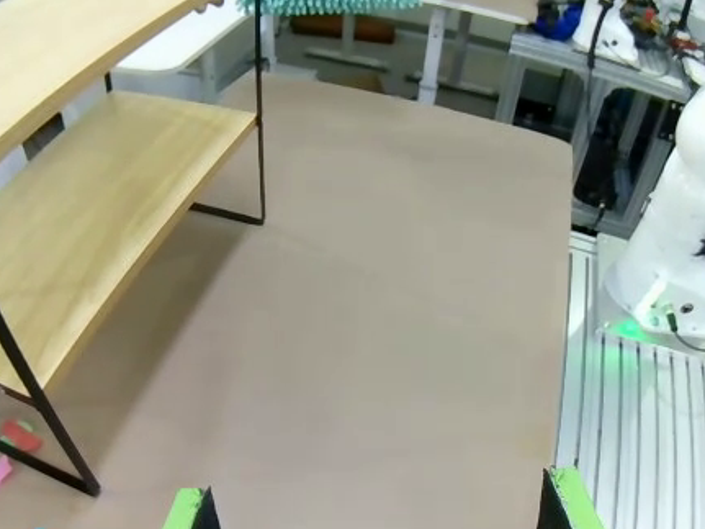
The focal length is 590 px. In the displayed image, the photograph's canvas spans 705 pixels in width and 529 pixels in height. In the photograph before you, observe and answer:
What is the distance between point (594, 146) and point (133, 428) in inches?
81.66

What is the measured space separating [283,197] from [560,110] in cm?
240.1

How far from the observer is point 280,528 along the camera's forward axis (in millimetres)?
478

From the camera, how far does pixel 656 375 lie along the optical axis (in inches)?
31.93

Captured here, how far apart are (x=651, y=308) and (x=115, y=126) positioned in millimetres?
804

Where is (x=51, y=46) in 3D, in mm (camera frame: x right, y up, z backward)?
(-211, 159, -367)

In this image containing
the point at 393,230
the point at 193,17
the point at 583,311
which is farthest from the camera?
the point at 193,17

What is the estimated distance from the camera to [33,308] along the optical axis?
1.399ft

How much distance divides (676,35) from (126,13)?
2.327 metres

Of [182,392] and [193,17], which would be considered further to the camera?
[193,17]

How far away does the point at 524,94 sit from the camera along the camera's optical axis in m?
2.929

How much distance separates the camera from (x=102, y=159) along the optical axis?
0.574 meters

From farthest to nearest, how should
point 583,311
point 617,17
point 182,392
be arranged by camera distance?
point 617,17 > point 583,311 > point 182,392

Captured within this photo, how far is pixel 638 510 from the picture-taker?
646 mm

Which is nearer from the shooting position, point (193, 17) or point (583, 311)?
point (583, 311)

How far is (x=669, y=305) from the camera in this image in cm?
84.4

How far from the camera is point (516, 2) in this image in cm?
191.8

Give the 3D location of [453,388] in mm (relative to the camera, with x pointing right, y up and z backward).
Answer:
(106, -128, -601)

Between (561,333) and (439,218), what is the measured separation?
0.232 m

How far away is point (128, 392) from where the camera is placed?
56.3 centimetres

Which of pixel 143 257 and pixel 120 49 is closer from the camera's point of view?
pixel 120 49

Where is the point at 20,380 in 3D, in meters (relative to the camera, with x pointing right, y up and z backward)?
(-0.241, -0.081, -0.379)

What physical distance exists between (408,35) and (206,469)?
321.0 centimetres
